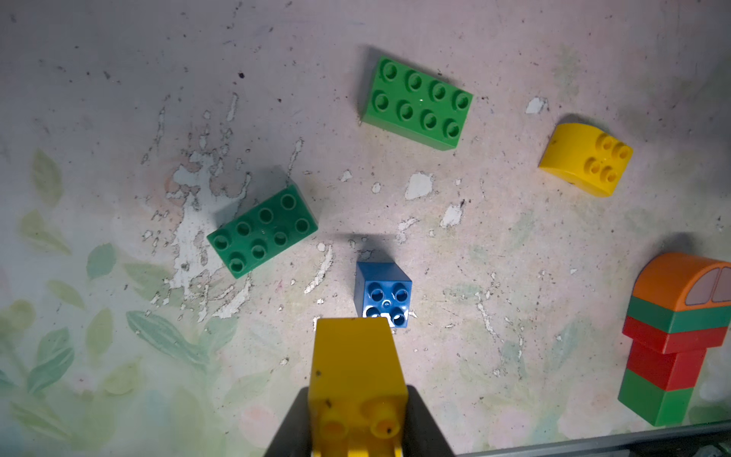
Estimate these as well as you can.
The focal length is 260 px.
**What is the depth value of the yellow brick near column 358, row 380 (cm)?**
About 8.3 centimetres.

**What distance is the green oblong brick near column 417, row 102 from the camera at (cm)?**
About 15.7 centimetres.

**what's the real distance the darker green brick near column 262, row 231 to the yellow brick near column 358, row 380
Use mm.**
About 112 millimetres.

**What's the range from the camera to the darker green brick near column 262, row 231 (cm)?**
About 16.4 centimetres.

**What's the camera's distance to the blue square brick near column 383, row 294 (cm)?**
About 16.2 centimetres.

